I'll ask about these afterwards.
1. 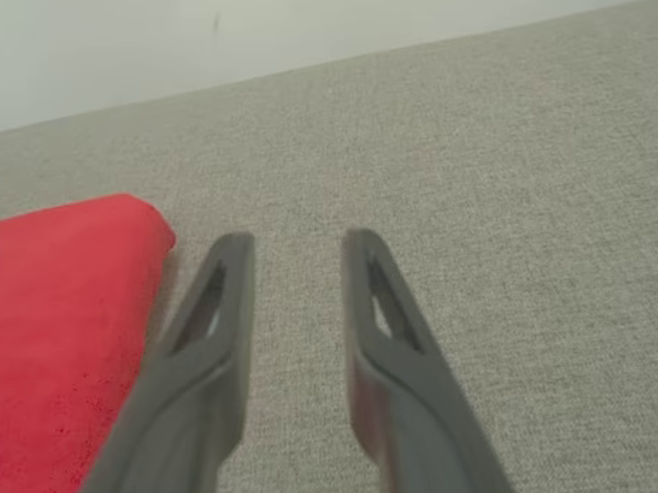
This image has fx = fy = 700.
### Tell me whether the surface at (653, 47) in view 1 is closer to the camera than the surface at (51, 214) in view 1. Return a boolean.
false

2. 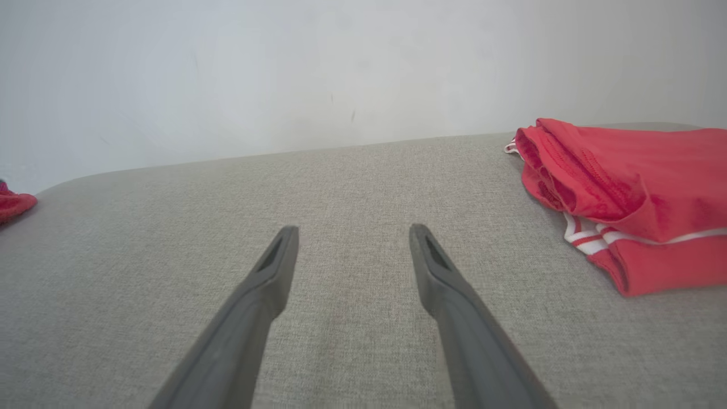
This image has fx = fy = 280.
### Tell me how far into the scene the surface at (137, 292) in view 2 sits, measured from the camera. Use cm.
Looks like 19.2 cm.

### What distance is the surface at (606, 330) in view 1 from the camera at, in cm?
Estimated at 21.3 cm.

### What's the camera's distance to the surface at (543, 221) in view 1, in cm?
Roughly 25.7 cm from the viewpoint.

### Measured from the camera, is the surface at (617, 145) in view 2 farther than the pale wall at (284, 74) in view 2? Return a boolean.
false

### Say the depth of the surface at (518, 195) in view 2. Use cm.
It's about 21.7 cm away.

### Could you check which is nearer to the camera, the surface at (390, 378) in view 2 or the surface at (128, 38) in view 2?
I'd say the surface at (390, 378) in view 2.

